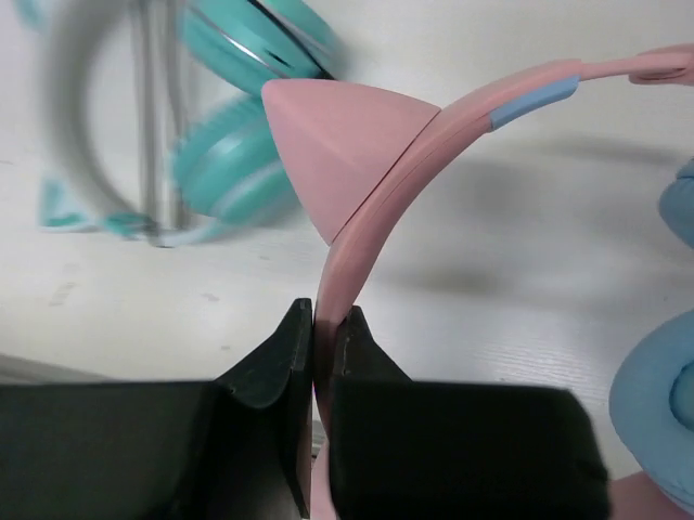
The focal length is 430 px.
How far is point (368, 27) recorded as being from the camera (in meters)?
0.263

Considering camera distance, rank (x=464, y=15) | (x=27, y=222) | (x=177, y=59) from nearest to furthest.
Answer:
(x=464, y=15)
(x=177, y=59)
(x=27, y=222)

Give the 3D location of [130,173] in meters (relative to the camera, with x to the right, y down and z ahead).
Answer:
(-0.155, -0.065, 0.304)

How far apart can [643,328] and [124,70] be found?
38.8 cm

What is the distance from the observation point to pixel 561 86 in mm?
107

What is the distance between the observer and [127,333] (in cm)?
33.1

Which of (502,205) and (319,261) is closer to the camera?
(502,205)

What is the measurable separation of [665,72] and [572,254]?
174 mm

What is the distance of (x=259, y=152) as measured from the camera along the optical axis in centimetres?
21.7

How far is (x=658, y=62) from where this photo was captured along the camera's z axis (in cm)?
11.0

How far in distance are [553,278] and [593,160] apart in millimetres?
77

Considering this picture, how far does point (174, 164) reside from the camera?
0.223 m

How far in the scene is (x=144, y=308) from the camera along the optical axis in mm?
324

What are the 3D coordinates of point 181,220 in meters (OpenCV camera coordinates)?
(-0.110, -0.029, 0.283)

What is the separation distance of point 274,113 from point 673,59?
0.107 meters

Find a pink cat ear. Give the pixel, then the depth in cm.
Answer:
(336, 163), 11.7 cm

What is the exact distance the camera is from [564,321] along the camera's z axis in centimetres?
28.1

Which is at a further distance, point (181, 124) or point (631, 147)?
point (181, 124)

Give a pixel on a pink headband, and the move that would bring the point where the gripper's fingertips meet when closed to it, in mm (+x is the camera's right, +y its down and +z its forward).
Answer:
[434,125], offset (29, -54, -36)
